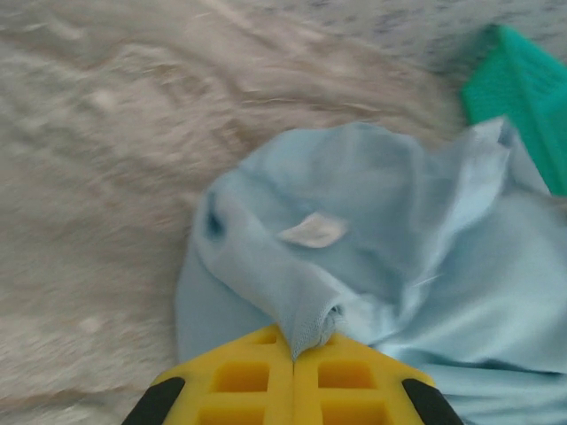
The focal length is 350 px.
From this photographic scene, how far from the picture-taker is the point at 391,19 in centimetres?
49.2

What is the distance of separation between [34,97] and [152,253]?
141 mm

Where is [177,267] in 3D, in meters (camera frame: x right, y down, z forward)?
(-0.080, 0.040, 0.251)

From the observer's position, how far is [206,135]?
308 millimetres

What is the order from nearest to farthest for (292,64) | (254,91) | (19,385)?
(19,385) → (254,91) → (292,64)

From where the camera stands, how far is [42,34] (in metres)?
0.267

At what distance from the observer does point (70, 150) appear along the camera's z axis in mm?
245

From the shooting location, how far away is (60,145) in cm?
24.3

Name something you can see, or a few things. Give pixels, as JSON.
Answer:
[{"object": "t-shirt", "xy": [354, 247]}]

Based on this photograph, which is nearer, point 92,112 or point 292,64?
point 92,112

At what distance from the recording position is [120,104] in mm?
278

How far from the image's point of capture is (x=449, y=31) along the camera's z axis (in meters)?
0.533

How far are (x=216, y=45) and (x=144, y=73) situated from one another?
0.091 meters

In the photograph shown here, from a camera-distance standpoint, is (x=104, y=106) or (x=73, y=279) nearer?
(x=73, y=279)

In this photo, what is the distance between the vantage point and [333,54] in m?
0.453

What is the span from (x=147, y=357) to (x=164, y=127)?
7.00 inches

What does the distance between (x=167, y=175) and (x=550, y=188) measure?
1.440ft

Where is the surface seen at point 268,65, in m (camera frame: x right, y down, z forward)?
(-0.021, -0.163, 0.382)
